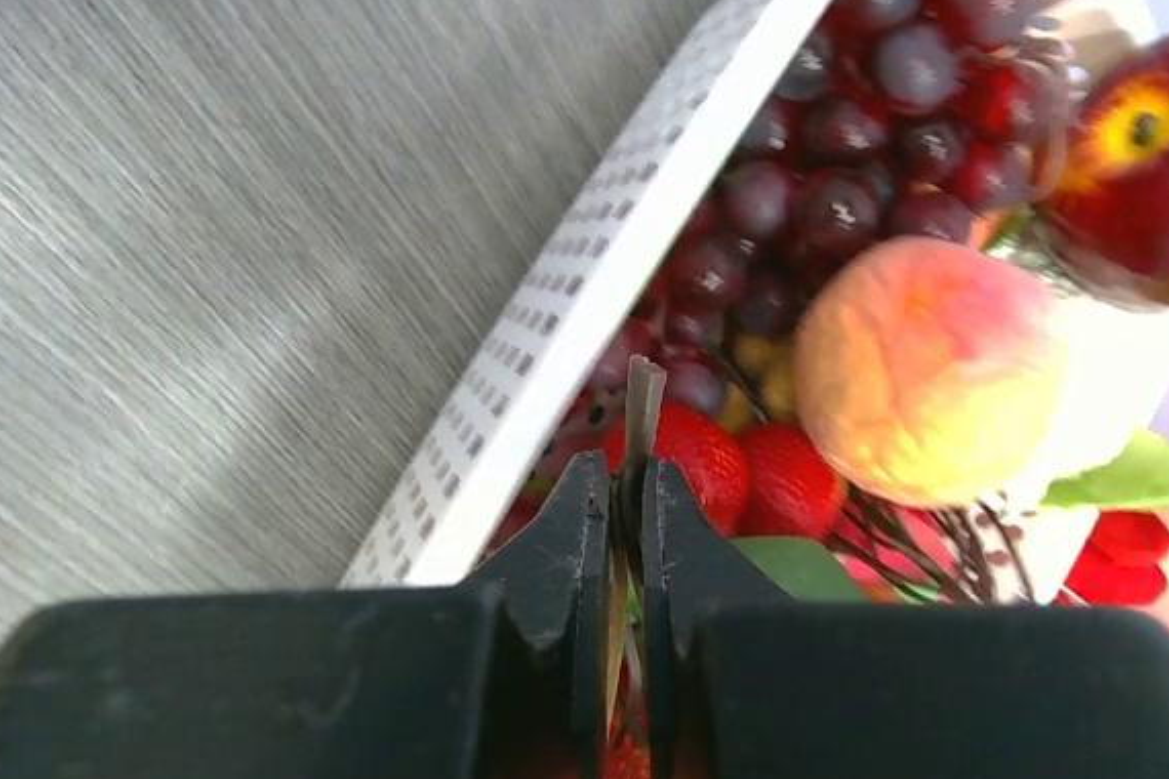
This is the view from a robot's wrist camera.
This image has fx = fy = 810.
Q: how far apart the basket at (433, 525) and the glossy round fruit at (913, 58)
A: 0.148 metres
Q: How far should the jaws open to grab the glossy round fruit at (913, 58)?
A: 0.017 metres
